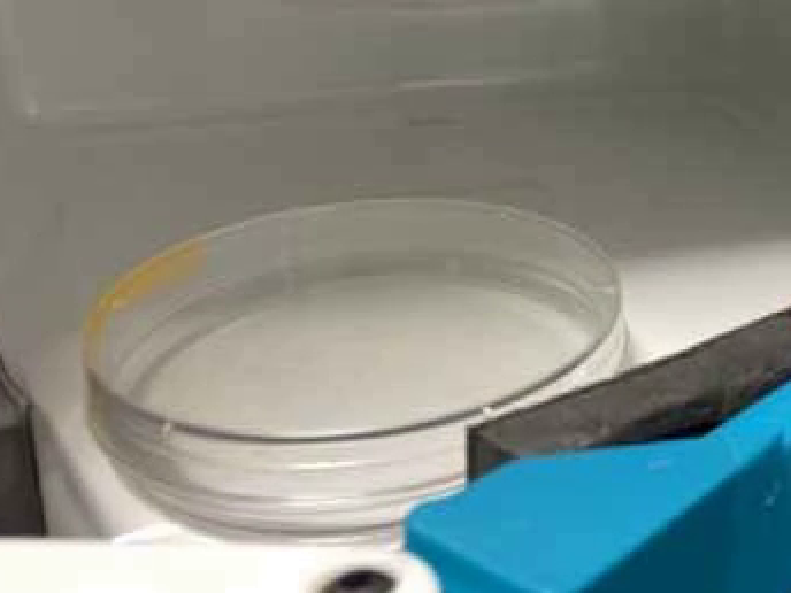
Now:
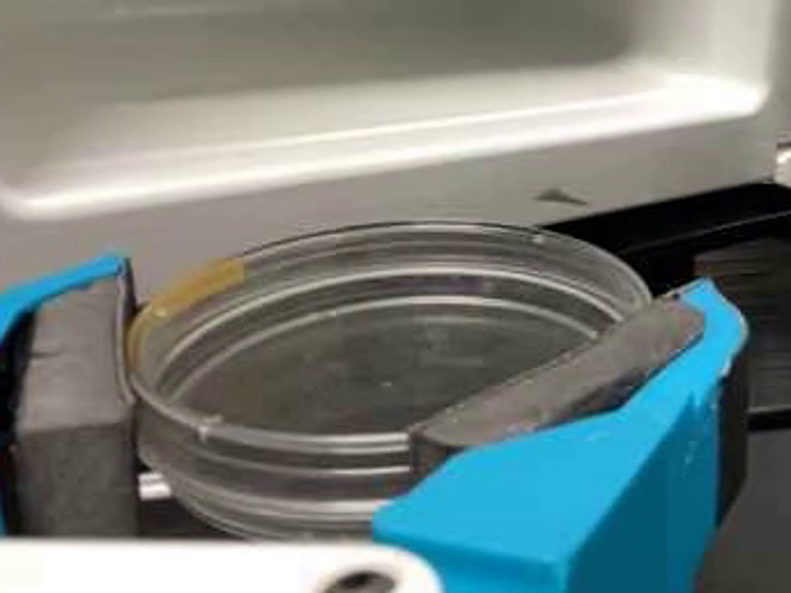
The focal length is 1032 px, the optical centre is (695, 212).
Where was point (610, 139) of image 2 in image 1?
out of view
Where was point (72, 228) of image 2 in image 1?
out of view
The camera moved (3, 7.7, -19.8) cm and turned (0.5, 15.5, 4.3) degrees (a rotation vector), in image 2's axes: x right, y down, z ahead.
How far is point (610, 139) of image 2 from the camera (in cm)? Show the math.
Same point in image 1: out of view, so can't triangulate
Depth by eye ≈ 39.0 cm
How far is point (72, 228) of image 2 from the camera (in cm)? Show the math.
Same point in image 1: out of view, so can't triangulate
Depth by eye ≈ 28.2 cm
